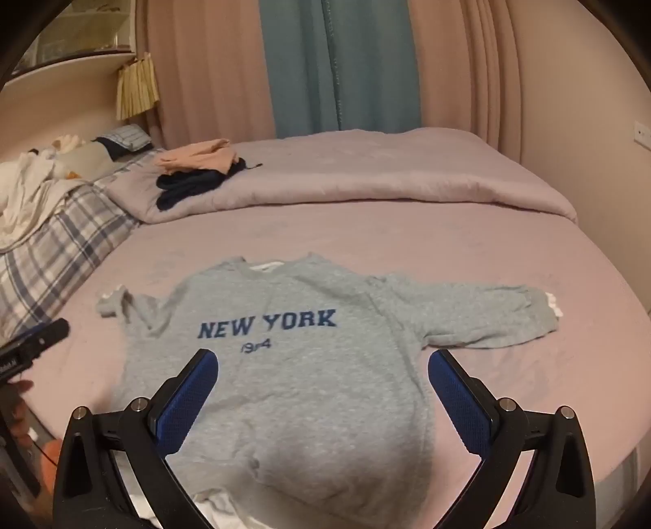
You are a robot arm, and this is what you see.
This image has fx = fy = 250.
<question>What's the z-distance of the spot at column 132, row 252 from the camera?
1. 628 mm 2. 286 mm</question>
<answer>1</answer>
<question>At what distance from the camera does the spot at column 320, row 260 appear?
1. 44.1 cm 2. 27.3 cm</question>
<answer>1</answer>
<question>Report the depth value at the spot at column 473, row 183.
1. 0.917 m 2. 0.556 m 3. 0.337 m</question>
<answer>2</answer>
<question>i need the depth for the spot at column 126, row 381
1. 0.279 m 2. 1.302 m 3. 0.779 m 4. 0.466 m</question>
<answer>1</answer>
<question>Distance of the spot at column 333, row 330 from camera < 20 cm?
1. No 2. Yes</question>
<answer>1</answer>
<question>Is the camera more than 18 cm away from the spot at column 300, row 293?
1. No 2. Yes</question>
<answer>2</answer>
